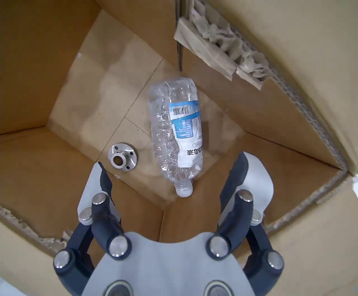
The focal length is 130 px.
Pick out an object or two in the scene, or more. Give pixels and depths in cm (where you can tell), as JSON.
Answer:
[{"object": "small round silver metal flange", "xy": [123, 158], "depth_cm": 24.4}, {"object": "crumpled clear plastic bottle", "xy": [176, 131]}]

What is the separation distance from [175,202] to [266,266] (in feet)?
0.732

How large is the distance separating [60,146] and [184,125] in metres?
0.231

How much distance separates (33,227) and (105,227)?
5.80 inches

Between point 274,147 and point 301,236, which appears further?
point 274,147

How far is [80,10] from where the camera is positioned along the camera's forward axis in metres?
0.160

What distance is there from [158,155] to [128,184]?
0.371ft

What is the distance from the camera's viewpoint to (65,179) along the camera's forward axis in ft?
0.658

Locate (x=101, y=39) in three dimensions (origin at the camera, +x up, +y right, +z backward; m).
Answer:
(0.166, -0.120, -0.199)

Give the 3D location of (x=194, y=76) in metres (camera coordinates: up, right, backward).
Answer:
(0.089, 0.021, -0.171)

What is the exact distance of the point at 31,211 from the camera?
14.2cm

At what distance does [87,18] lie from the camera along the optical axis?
17.7 cm

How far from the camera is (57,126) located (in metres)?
0.244

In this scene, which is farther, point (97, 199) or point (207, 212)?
point (207, 212)

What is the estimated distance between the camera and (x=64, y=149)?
0.781ft

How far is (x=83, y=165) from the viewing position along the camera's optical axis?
0.241m

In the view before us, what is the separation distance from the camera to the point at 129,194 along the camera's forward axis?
0.260 metres

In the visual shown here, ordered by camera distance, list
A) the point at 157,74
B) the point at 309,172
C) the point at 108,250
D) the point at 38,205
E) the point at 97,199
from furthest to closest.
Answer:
the point at 157,74, the point at 38,205, the point at 309,172, the point at 97,199, the point at 108,250
